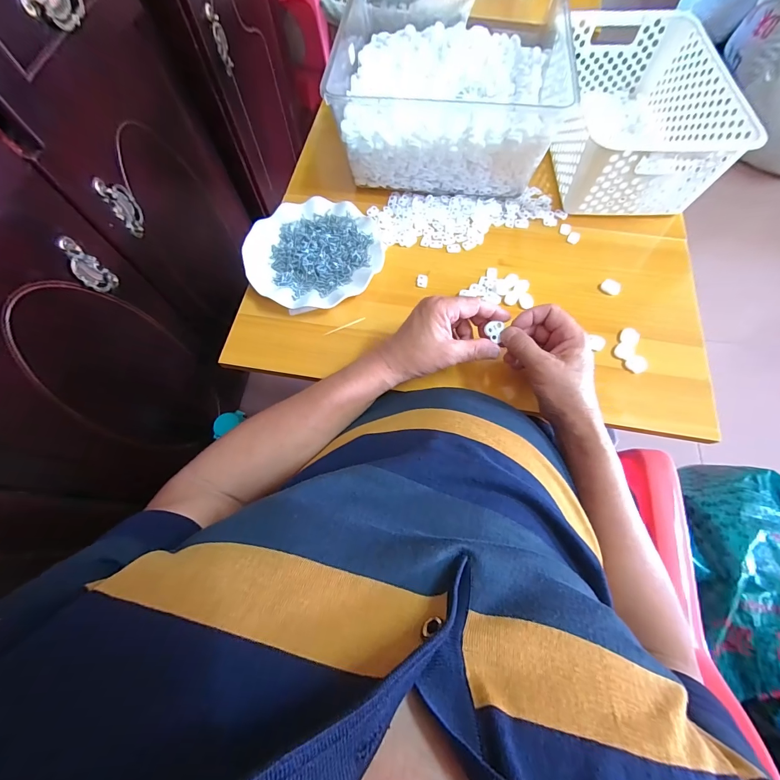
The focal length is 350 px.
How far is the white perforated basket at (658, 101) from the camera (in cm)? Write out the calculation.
Edge pixels: (551, 141), (766, 141)
Actual size: about 31.4 cm
Size in the image = 766 - 551 = 215 px
Depth = focal length * actual size / size in the image = 350 * 31.4 / 215 = 51.1 cm
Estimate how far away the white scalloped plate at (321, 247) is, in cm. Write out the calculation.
Edge pixels: (241, 254), (384, 254)
Actual size: about 20.0 cm
Size in the image = 384 - 241 = 143 px
Depth = focal length * actual size / size in the image = 350 * 20.0 / 143 = 49.0 cm
